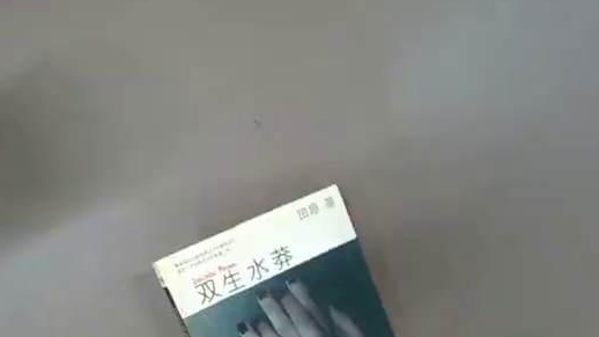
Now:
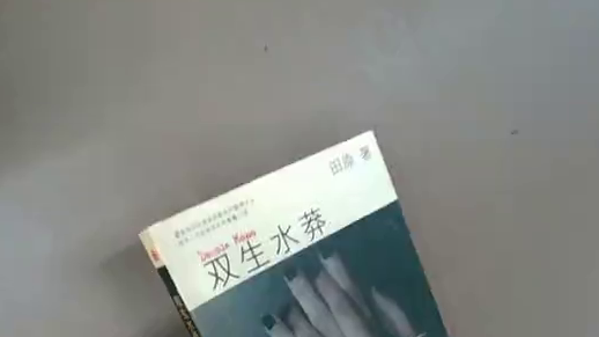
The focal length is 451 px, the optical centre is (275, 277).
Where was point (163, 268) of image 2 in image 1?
[166, 288]
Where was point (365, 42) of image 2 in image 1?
[338, 111]
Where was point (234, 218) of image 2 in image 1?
[219, 253]
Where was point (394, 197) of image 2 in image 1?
[354, 236]
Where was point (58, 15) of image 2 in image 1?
[106, 110]
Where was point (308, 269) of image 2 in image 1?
[275, 291]
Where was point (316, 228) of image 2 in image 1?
[284, 261]
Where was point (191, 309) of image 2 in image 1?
[184, 317]
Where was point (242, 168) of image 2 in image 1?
[234, 212]
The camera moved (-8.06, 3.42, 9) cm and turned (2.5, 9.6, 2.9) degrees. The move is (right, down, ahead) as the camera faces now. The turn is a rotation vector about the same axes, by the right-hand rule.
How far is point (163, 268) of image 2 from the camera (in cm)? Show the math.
Same point in image 1: (166, 288)
Lens distortion: small
With the camera's turn undone = (166, 288) rotated by (-2.5, -9.6, -2.9) degrees = (83, 317)
Disparity in x = 83 - 163 = -80 px
Pixels from centre = 83 - 275 = -192 px
Depth = (focal length × move right - pixels from centre × move ahead) / disparity = (451 × (-8.06) - (-192) × 9) / (-80) = (-3635.06 - (-1728)) / (-80) = -1907.06 / (-80) = 23.8 cm
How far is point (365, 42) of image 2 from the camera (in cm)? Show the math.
Same point in image 1: (338, 111)
Lens distortion: small
With the camera's turn undone = (338, 111) rotated by (-2.5, -9.6, -2.9) degrees = (254, 133)
Disparity in x = 254 - 365 = -111 px
Pixels from centre = 254 - 275 = -21 px
Depth = (focal length × move right - pixels from centre × move ahead) / disparity = (451 × (-8.06) - (-21) × 9) / (-111) = (-3635.06 - (-189)) / (-111) = -3446.06 / (-111) = 31.0 cm
